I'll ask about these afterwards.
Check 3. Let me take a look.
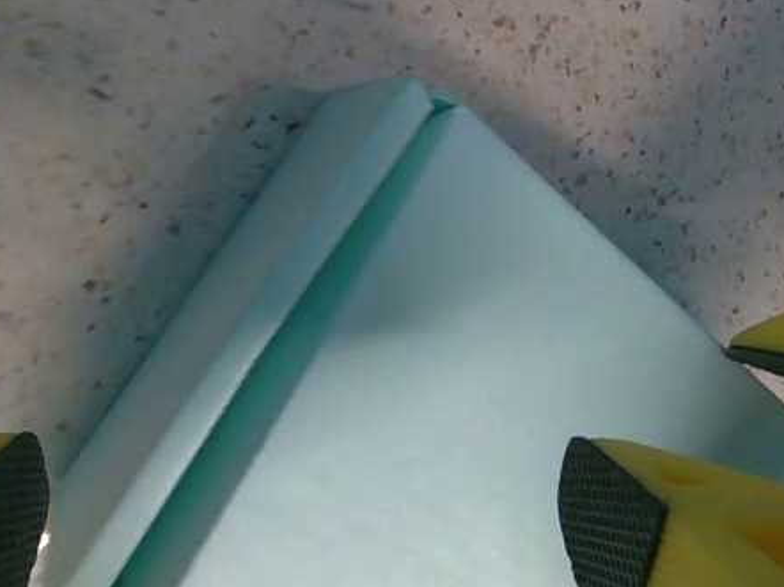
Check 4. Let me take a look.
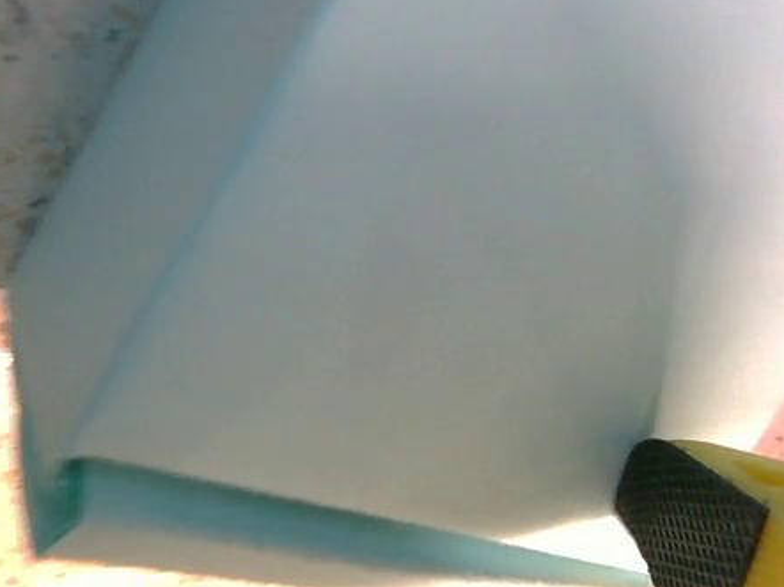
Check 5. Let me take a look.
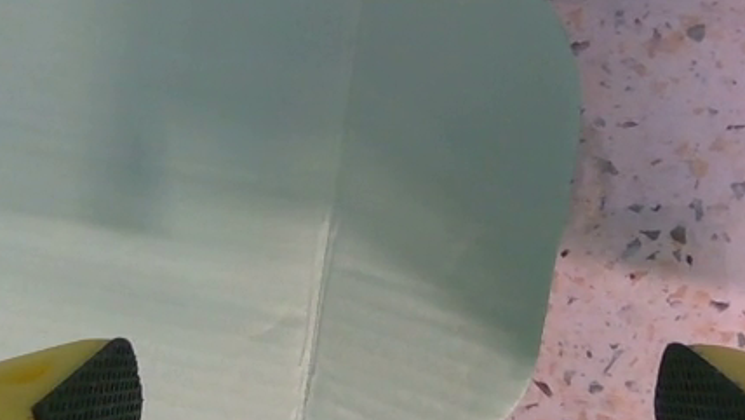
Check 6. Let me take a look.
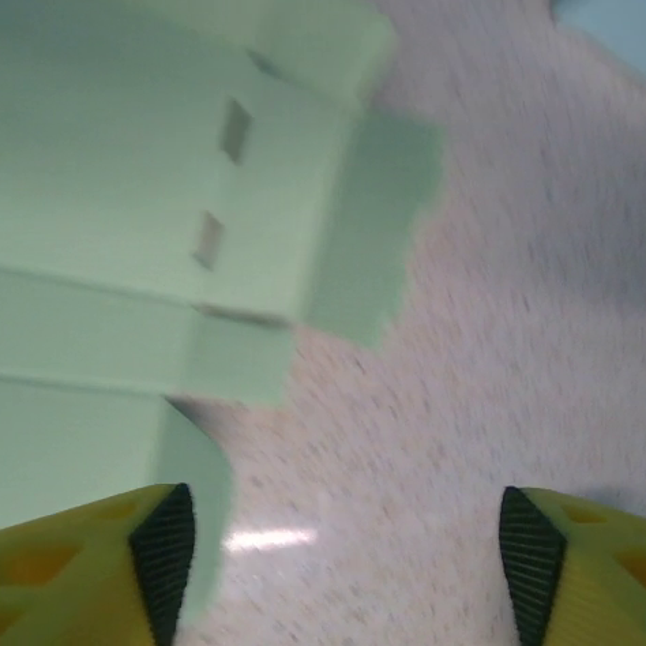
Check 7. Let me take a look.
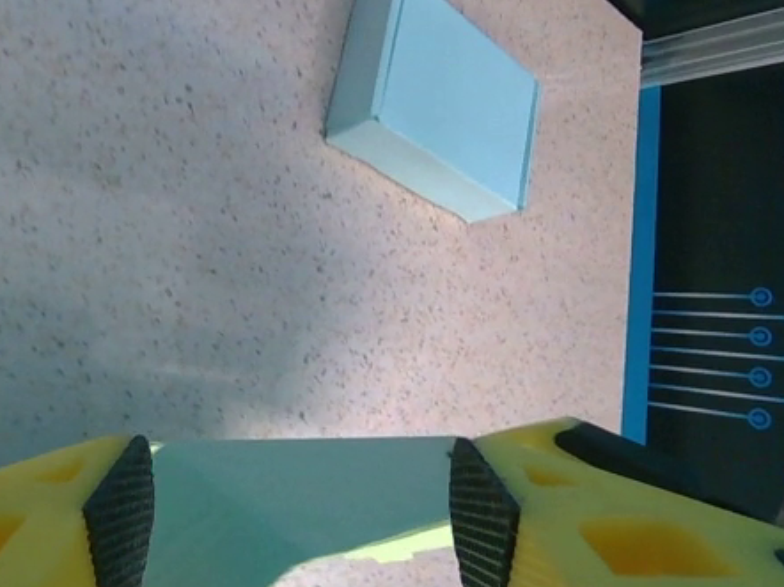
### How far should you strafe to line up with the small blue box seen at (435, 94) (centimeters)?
It's 7.9 centimetres right.

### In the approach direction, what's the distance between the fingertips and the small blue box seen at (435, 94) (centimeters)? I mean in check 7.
Around 34.3 centimetres forward.

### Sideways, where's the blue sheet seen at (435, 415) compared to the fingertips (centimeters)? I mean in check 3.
Maybe 2.3 centimetres right.

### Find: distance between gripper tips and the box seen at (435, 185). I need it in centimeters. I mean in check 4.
Something like 5.0 centimetres.

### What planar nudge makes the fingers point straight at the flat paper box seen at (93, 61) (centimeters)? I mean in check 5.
5.4 centimetres left and 2.9 centimetres up should do it.

